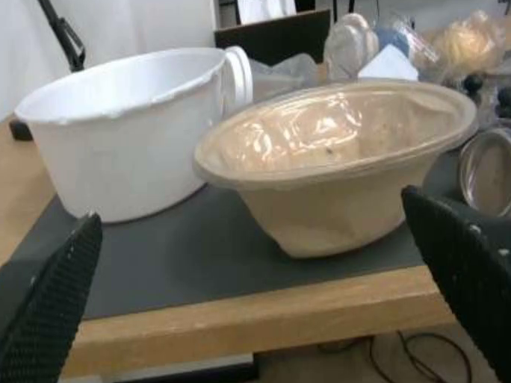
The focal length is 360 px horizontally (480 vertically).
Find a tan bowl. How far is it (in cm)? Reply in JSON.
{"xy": [279, 158], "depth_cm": 30.7}
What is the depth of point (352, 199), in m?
0.222
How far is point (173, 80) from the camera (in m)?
0.479
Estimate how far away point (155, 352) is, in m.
0.241
